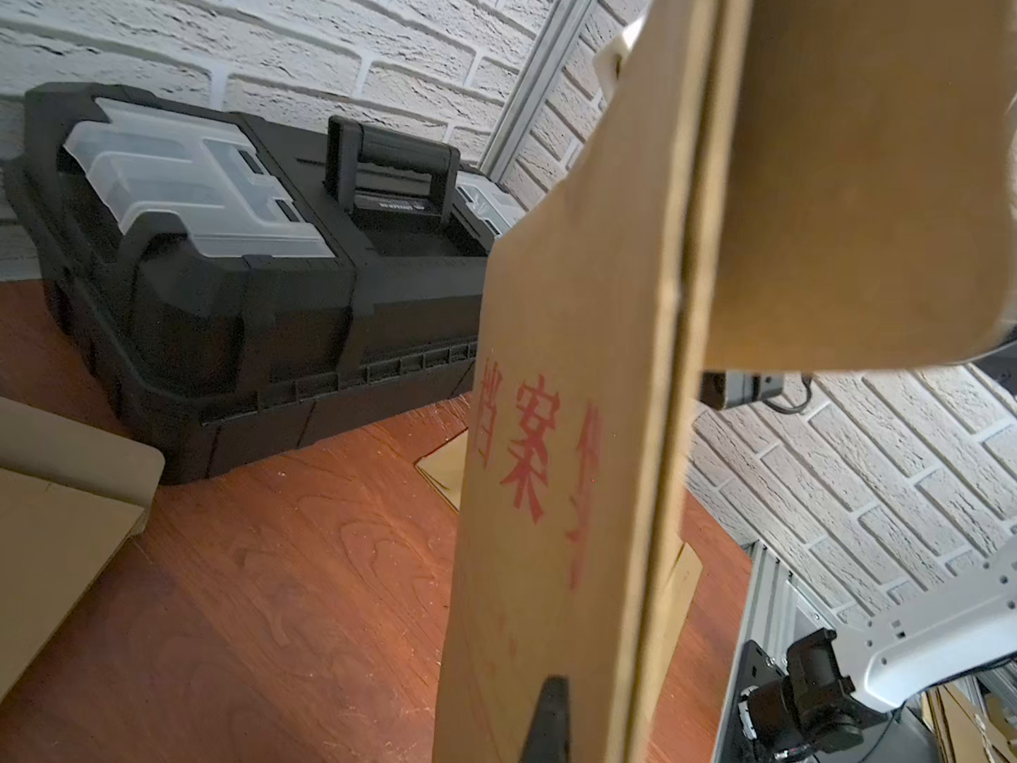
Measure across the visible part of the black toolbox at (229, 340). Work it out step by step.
Physical size ≈ 25.5 cm
Edge pixels: (210, 475), (262, 119)
Size in the image = √((262 − 210)² + (475 − 119)²) = 360 px
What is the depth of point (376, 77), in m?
0.535
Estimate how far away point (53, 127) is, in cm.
27.1
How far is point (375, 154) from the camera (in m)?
0.372
